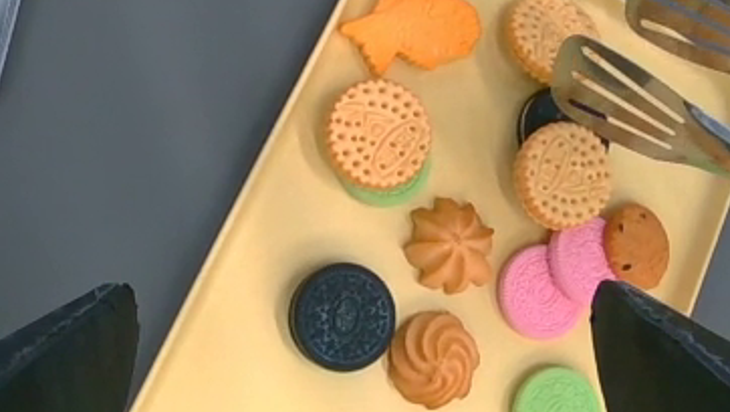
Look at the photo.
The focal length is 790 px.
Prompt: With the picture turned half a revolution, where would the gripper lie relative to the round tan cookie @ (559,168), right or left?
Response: right

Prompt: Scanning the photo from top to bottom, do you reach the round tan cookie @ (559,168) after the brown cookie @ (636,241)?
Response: no

